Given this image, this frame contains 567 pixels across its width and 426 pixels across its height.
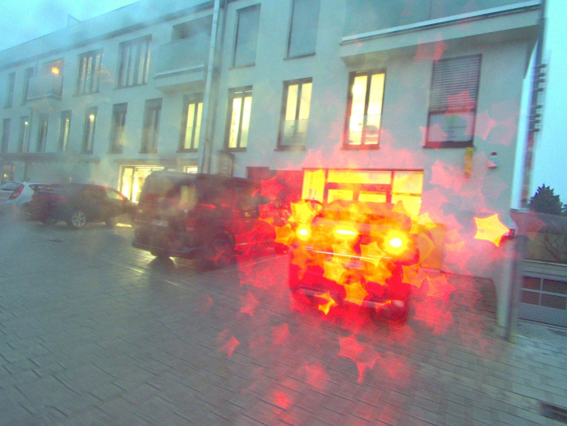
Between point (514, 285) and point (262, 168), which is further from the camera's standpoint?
point (262, 168)

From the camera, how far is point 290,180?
12379 mm

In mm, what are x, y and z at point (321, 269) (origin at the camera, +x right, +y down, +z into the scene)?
(521, 769, 4913)

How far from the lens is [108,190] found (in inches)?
675

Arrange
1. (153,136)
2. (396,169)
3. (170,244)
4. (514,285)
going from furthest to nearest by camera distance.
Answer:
(153,136) > (396,169) > (170,244) > (514,285)

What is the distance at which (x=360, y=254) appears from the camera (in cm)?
481

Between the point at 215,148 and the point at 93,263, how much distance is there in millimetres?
8034

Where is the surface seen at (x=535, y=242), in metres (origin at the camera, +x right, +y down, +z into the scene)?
(16.22, 1.85, 23.53)

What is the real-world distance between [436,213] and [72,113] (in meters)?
19.6

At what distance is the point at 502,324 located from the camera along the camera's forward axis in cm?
579

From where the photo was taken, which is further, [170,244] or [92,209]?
[92,209]

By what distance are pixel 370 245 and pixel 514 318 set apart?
7.50 feet

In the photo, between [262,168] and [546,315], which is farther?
[546,315]

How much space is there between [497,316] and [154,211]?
649cm

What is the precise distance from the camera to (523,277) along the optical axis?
16.9ft

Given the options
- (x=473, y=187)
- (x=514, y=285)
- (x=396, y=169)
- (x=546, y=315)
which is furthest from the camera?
(x=546, y=315)

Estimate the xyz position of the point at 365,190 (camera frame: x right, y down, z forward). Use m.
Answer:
(2.57, -0.68, 11.29)

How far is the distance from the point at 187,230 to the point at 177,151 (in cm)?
933

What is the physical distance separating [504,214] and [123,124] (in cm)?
1662

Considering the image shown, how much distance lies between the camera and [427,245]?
385 inches

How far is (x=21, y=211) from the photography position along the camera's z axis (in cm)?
1259

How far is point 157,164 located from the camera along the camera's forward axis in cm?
1571

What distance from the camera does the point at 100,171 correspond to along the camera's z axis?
17.8 metres
